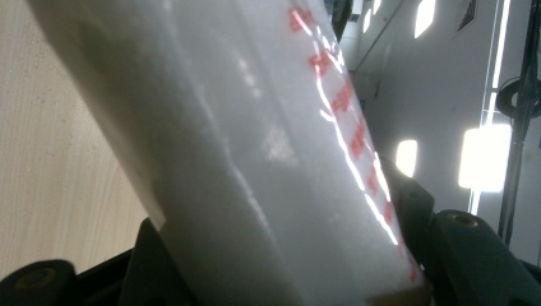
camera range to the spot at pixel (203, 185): 5.4 cm.
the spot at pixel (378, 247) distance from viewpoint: 6.2 cm.
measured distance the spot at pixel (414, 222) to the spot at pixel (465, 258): 1.7 cm.
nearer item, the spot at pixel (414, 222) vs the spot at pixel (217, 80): The spot at pixel (217, 80).
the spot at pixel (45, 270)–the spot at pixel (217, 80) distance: 6.0 cm.
